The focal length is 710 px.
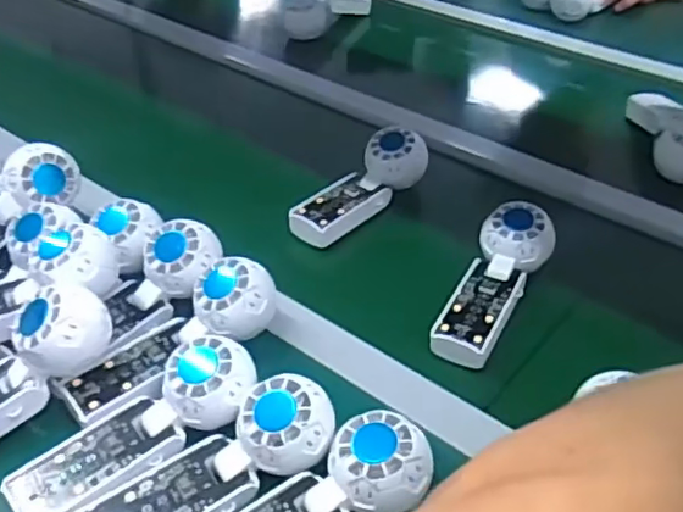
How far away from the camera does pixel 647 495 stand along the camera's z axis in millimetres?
289

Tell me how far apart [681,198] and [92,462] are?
0.653 m

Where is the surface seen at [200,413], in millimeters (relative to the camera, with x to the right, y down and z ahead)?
(-93, 105, 472)

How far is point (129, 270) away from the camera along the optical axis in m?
0.598

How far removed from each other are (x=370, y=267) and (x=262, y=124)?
1077 millimetres

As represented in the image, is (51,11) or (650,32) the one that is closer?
(650,32)

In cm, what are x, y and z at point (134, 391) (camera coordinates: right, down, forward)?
(-14.5, 9.6, 50.1)

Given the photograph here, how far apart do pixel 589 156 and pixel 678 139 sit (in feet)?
1.731

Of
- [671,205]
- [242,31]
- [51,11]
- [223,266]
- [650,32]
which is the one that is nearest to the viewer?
[223,266]

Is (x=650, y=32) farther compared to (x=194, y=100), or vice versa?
(x=194, y=100)

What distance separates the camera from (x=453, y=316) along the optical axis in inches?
22.69

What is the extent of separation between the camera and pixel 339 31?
1117 mm

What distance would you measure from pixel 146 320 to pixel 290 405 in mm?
167

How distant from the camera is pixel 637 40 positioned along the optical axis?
1086mm

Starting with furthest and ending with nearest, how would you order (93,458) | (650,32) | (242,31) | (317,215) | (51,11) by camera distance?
(242,31) → (51,11) → (650,32) → (317,215) → (93,458)

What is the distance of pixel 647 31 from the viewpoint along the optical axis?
1.095m

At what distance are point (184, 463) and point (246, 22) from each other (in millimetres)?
1746

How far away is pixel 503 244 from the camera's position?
2.029 ft

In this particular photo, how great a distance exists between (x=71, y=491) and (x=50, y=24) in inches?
58.38

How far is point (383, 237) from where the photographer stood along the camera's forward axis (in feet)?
2.309

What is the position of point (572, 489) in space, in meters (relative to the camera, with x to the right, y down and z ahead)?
(0.085, 0.086, 0.263)

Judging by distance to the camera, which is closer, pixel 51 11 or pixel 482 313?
pixel 482 313

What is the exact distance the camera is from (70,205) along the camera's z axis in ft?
2.079
